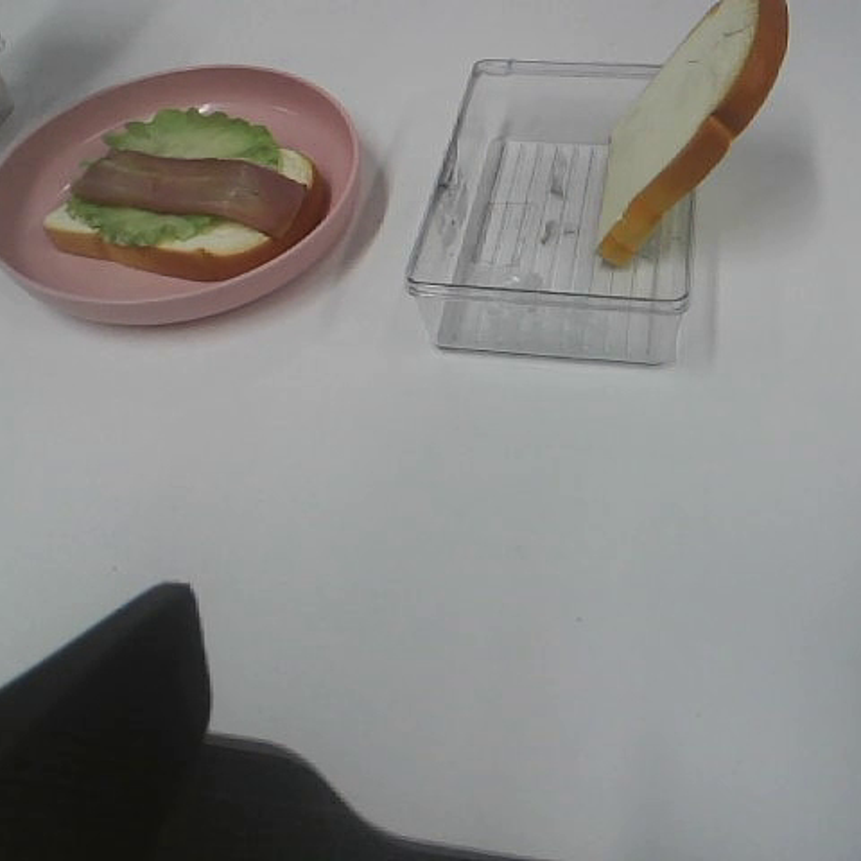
- After a 0.7m push forward along its pointing axis, is the end effector still shy of the bread slice seen at (707,90)?
- no
- Say the move that gets the fingers lined up with the bacon. Answer in m.
- left by 0.141m, then up by 0.004m
- What's the horizontal offset of the bread slice seen at (707,90) from the tool tip in this view? Answer in m.
- right by 0.089m
- From the wrist camera view, is the plate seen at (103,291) on the gripper's left side?
- yes
- Along the approach direction, how far must the gripper still advance to reach the bacon? Answer in m.
- 0.380m
